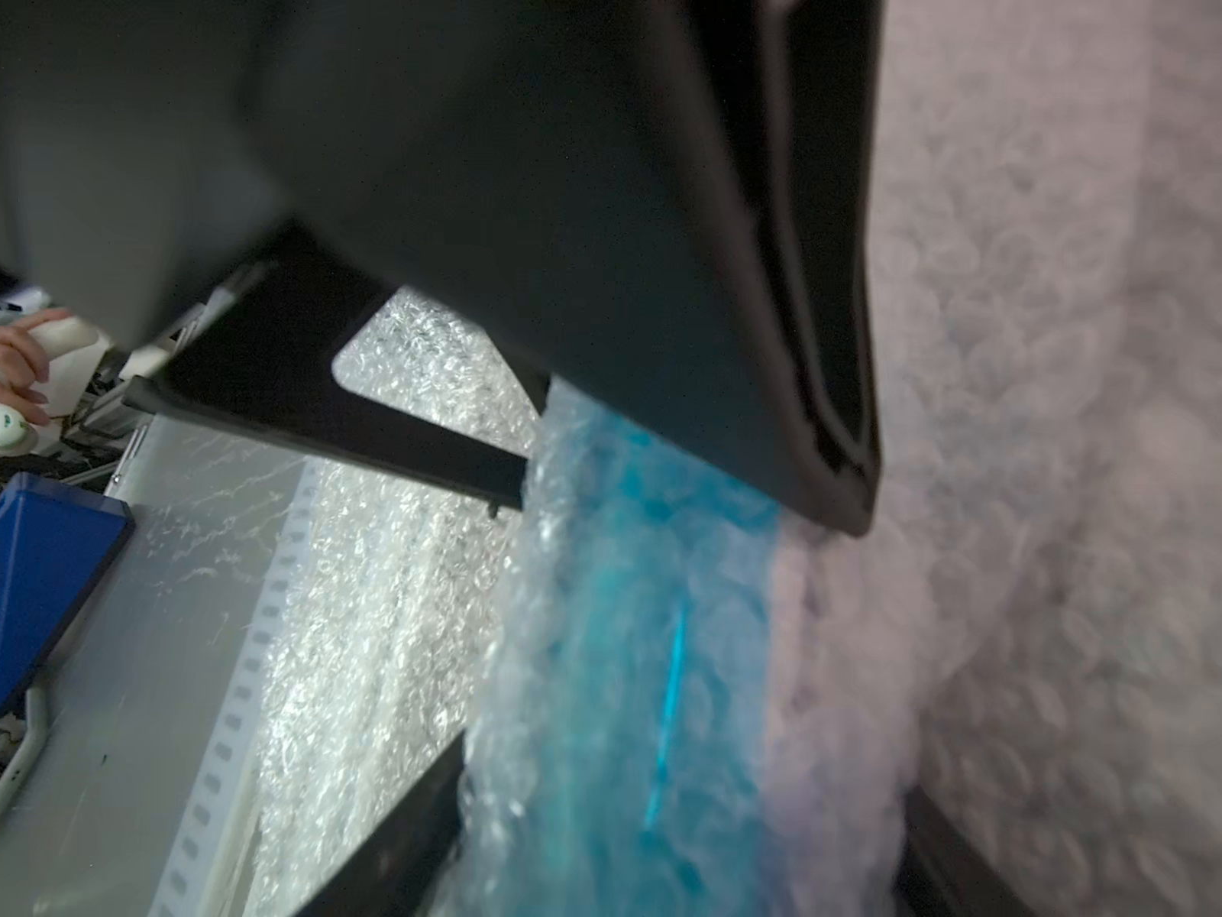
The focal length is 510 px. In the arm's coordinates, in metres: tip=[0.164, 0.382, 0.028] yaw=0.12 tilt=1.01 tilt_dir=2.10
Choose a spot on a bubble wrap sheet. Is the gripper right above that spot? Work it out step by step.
Bubble wrap sheet: pixel (391, 619)
Spot straight below the gripper: (661, 752)
Gap right in the image ~ -0.133 m
Gap up in the image ~ 0.035 m
Image right, in the arm's axes = (cos(yaw), sin(yaw)) = (cos(0.12), sin(0.12)) = (0.993, 0.120)
Image up, in the arm's axes = (-sin(yaw), cos(yaw)) = (-0.120, 0.993)
Move = gap right * image right + gap up * image up = -0.133 * (0.993, 0.120) + 0.035 * (-0.120, 0.993) = (-0.136, 0.019) m
Target = tip + move = (0.164, 0.382) + (-0.136, 0.019) = (0.028, 0.401) m
Length of the move = sqrt((-0.136)**2 + 0.019**2) = 0.137 m
Lined up (within 0.02 m)? 0.137 >= 0.02, so no
